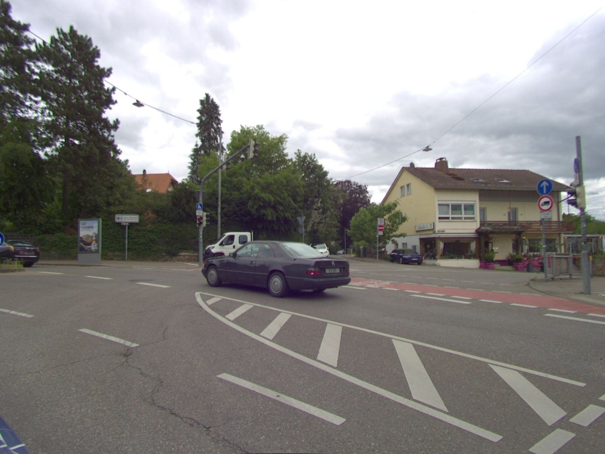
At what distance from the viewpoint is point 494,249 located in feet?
125

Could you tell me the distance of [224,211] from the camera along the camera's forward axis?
92.9 feet

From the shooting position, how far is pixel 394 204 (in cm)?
3719

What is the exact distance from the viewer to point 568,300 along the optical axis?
9.52 m

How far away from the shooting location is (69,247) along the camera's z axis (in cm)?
2502

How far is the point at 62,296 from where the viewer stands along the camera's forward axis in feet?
28.7

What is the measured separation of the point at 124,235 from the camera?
26.0 metres

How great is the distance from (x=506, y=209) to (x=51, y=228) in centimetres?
4009

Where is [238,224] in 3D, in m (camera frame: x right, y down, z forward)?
(-4.99, -0.22, 29.34)

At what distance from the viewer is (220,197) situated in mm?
28770

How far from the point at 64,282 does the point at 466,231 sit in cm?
3344

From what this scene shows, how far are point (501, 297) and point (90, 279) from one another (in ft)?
41.7

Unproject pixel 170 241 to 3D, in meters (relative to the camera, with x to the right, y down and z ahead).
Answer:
(-9.65, 1.05, 27.15)

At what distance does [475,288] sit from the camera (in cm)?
1229

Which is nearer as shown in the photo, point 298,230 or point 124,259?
point 124,259

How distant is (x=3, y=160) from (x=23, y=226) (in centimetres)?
471

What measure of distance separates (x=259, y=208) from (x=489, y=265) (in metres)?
22.1

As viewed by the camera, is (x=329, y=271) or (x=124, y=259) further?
(x=124, y=259)

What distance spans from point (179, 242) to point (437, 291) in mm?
20827

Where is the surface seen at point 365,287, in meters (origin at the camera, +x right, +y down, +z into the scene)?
(1.42, 1.33, 8.63)

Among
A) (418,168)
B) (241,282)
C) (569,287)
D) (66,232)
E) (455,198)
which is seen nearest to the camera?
(241,282)

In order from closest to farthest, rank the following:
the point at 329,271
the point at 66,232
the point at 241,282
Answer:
the point at 329,271 < the point at 241,282 < the point at 66,232

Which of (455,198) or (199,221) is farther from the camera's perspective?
(455,198)
